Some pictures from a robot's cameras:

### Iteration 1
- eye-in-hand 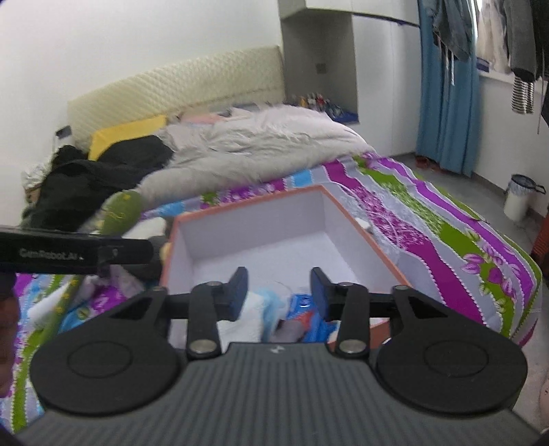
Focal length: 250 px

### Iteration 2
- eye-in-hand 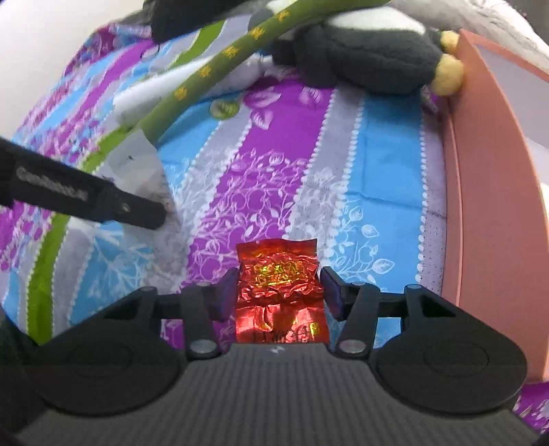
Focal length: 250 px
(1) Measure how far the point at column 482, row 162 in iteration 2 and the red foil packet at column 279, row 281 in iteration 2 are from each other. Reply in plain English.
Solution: A straight line from the point at column 482, row 162 in iteration 2 to the red foil packet at column 279, row 281 in iteration 2 would be 17.0 cm long.
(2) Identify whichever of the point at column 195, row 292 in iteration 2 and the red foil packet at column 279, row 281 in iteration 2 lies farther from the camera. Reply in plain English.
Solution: Of the point at column 195, row 292 in iteration 2 and the red foil packet at column 279, row 281 in iteration 2, the more distant from the viewpoint is the red foil packet at column 279, row 281 in iteration 2.
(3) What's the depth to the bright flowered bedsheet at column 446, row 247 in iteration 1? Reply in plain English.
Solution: The camera is separated from the bright flowered bedsheet at column 446, row 247 in iteration 1 by 45.2 cm.
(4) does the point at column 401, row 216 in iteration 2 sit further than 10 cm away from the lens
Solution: yes
